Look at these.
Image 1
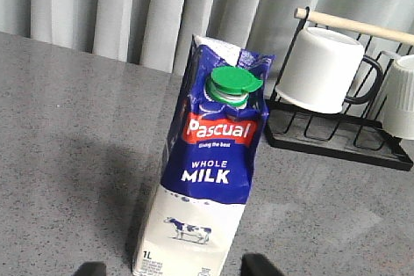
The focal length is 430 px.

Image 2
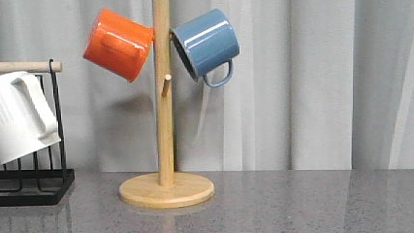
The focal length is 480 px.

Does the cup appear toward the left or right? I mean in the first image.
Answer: right
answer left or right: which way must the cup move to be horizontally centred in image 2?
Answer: right
